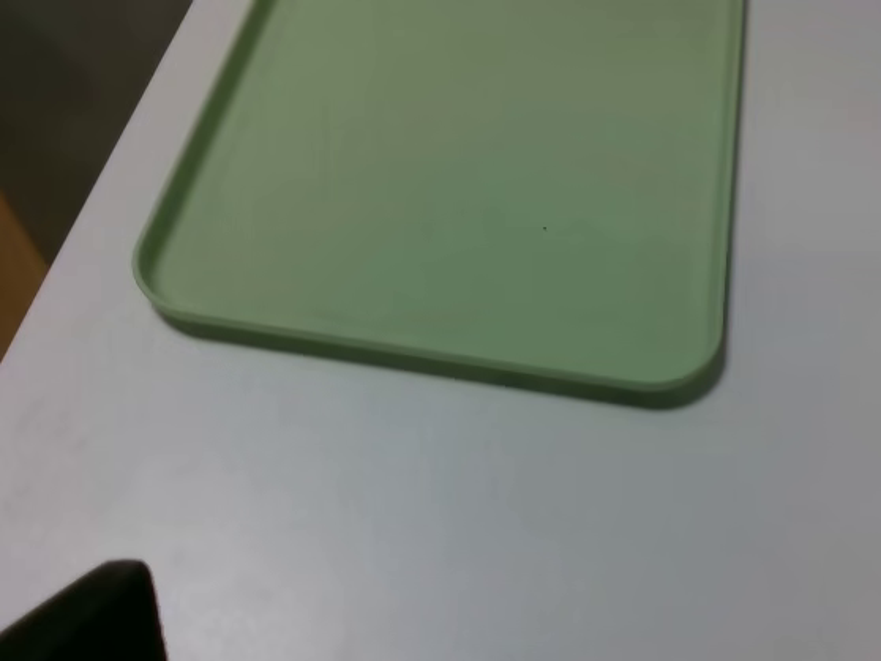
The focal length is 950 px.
* **fingertips to the tray at (474, 190):** 35.2 centimeters.
